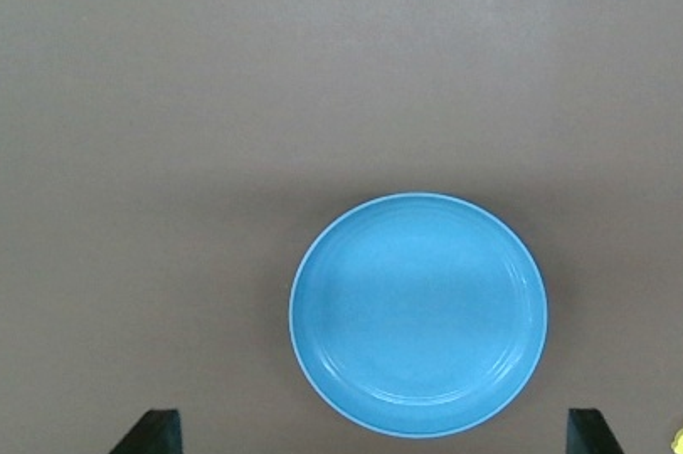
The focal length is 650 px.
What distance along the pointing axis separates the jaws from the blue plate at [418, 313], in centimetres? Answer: 35.0 centimetres.
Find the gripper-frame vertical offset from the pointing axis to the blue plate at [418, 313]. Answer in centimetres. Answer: 7.7 centimetres down.
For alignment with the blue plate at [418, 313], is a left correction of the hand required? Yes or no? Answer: No.
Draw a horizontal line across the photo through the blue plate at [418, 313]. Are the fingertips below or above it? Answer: Below.
